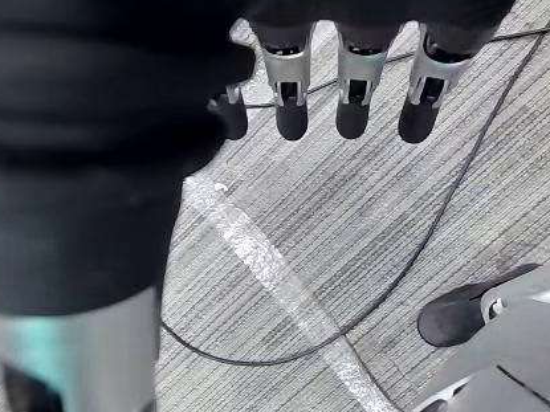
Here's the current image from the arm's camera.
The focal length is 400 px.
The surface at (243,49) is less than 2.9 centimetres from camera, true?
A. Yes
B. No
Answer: B
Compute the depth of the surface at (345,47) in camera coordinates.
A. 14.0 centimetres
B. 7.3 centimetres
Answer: A
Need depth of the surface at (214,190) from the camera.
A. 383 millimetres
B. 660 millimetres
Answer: B
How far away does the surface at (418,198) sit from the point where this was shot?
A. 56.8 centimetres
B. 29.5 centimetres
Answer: A
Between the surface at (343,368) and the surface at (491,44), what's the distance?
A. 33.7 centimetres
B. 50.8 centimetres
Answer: B
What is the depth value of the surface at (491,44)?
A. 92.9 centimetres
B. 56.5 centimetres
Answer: B
